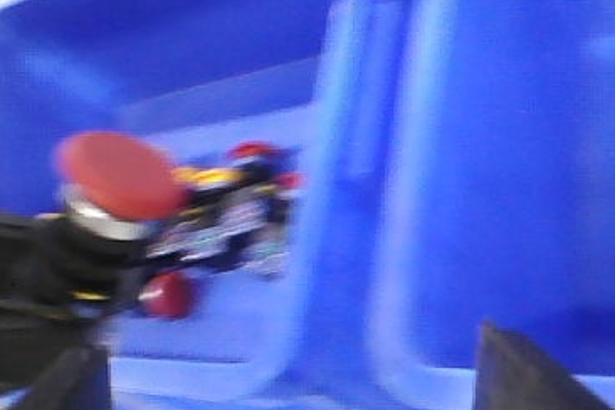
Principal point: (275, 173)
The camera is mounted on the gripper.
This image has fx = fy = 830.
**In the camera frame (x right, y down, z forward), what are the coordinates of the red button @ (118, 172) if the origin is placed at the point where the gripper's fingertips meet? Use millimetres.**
(-48, -32, 122)

